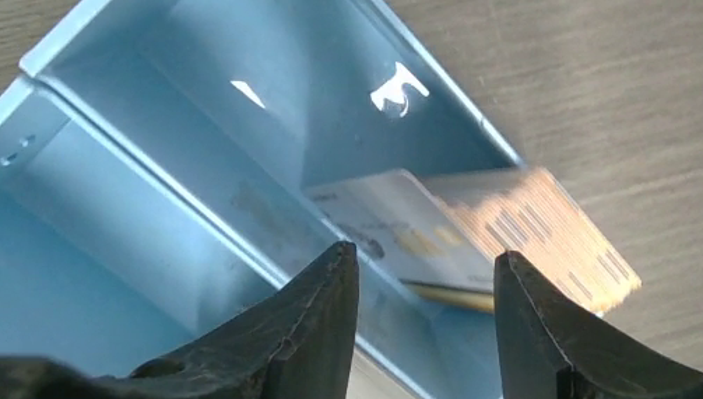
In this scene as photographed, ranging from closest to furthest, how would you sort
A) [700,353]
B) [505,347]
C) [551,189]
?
1. [505,347]
2. [551,189]
3. [700,353]

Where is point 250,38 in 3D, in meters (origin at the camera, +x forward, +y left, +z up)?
(0.228, 0.036, 0.059)

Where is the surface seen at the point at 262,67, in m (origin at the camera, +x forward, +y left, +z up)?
(0.232, 0.032, 0.049)

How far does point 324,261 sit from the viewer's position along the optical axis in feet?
0.421

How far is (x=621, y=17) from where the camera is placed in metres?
0.228

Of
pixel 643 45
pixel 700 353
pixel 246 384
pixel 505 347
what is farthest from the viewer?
pixel 700 353

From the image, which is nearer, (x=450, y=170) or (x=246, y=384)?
(x=246, y=384)

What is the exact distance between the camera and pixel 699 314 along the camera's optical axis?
27.7 cm

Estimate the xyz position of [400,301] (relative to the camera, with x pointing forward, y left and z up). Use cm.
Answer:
(25.0, -2.1, -4.2)

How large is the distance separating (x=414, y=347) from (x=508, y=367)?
0.109 m

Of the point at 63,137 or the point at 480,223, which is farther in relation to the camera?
the point at 63,137

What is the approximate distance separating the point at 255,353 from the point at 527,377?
0.040 metres

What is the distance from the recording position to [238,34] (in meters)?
0.227

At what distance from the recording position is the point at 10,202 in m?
0.240

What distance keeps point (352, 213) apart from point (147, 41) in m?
0.095

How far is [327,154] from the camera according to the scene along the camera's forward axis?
24.4 cm

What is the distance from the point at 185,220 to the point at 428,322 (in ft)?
0.349

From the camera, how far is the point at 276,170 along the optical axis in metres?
0.245

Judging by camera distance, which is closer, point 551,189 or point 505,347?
point 505,347

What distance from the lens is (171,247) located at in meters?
0.252

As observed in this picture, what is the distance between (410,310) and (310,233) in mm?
56

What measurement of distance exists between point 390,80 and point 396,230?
0.063 meters

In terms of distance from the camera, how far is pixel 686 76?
0.237 m
